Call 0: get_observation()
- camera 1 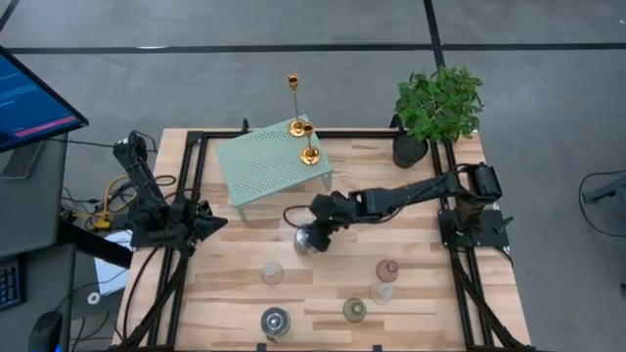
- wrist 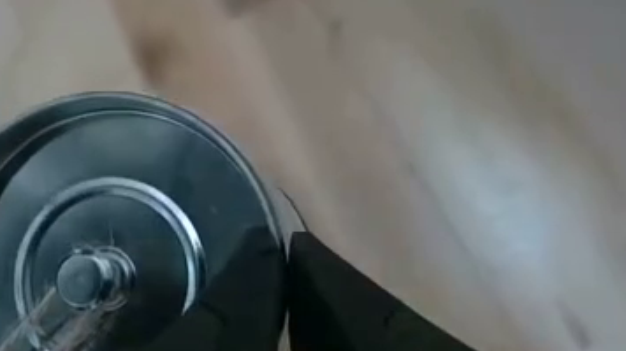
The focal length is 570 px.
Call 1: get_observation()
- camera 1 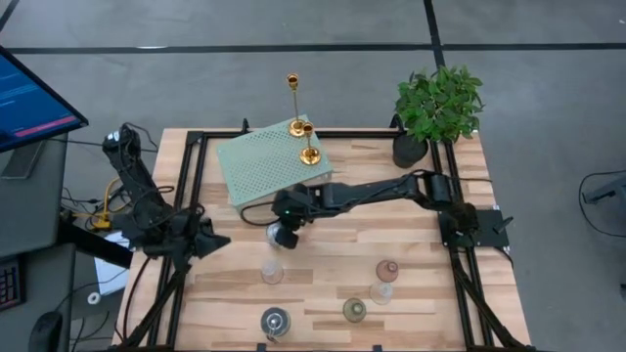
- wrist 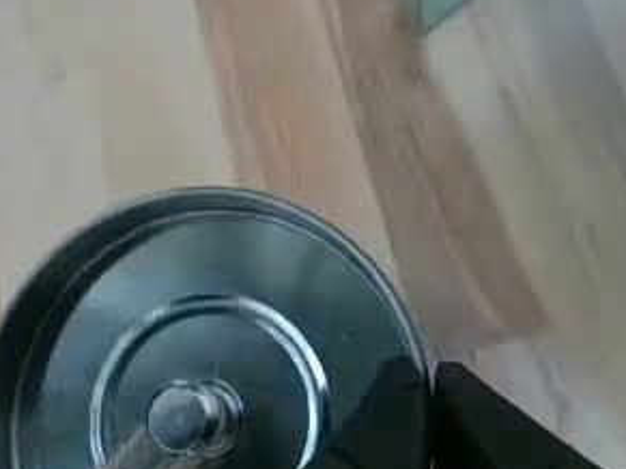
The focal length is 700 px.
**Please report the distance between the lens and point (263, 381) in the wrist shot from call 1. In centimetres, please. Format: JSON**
{"answer_cm": 12.0}

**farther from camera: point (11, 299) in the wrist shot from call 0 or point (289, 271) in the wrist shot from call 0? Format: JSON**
{"answer": "point (11, 299) in the wrist shot from call 0"}

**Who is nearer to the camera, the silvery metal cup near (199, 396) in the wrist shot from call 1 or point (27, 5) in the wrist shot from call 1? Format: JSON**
{"answer": "silvery metal cup near (199, 396) in the wrist shot from call 1"}

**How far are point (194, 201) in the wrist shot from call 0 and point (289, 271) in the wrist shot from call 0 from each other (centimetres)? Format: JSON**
{"answer_cm": 3.4}

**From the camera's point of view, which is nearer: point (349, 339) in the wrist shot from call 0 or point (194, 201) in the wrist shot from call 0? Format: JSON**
{"answer": "point (349, 339) in the wrist shot from call 0"}

